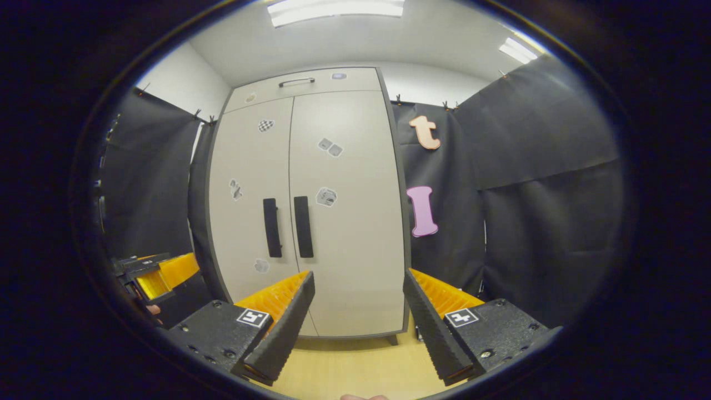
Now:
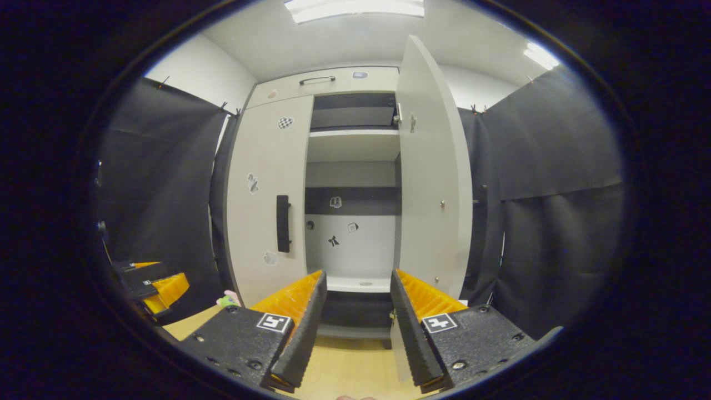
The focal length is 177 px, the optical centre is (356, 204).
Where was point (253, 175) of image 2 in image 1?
[235, 181]
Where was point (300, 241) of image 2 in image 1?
[291, 244]
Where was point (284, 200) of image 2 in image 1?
[271, 204]
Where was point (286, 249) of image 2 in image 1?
[278, 254]
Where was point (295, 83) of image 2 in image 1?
[274, 86]
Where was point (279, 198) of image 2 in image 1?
[265, 201]
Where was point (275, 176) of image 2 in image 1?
[259, 180]
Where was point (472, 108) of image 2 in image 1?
[444, 104]
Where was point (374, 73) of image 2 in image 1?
[352, 73]
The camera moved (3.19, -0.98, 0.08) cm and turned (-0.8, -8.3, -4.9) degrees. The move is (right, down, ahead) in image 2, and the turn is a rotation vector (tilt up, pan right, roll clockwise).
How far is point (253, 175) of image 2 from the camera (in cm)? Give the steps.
Same point in image 1: (235, 181)
Lens distortion: too large to triangulate
Depth ≈ 40.9 cm
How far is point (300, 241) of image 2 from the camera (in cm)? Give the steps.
Same point in image 1: (291, 244)
Lens distortion: too large to triangulate
Depth ≈ 40.2 cm
